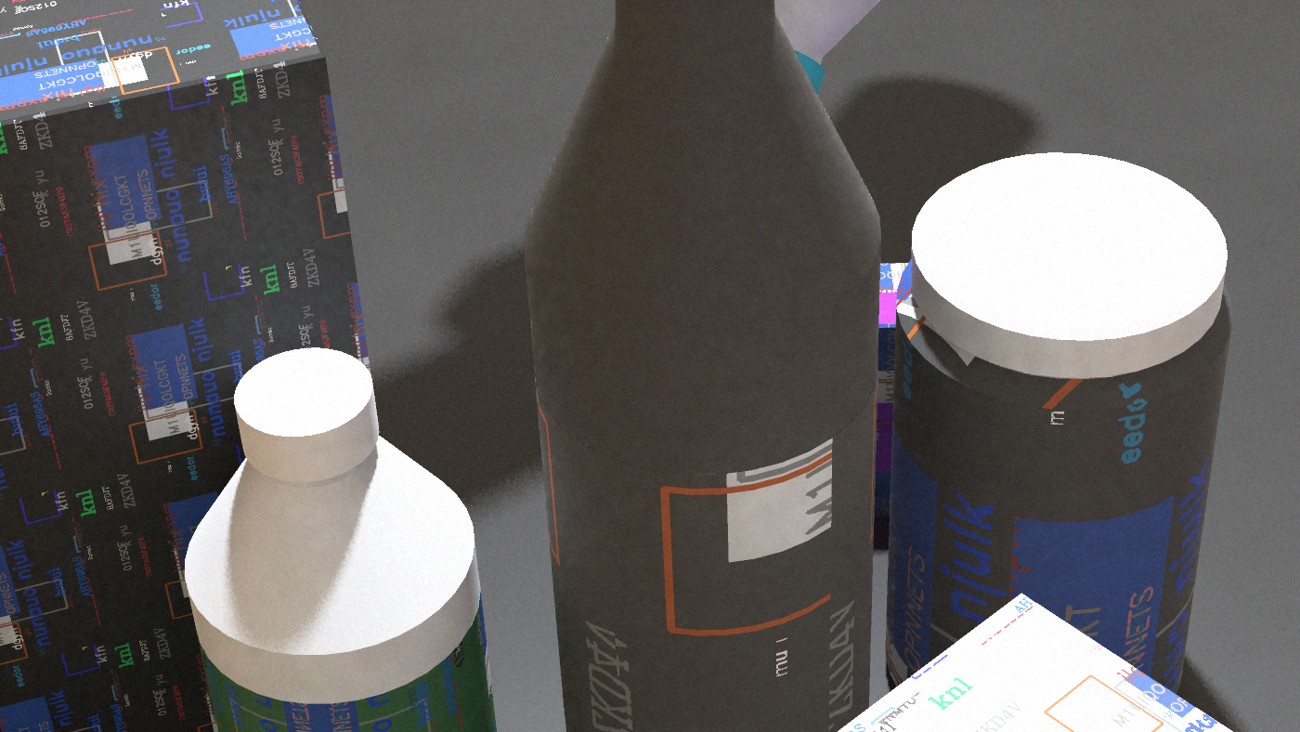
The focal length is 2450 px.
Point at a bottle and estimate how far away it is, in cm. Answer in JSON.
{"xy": [335, 569], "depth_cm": 53.3}
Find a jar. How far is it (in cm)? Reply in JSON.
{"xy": [1055, 407], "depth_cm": 56.2}
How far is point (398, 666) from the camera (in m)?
0.544
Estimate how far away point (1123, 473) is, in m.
0.576
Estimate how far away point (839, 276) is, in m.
0.499
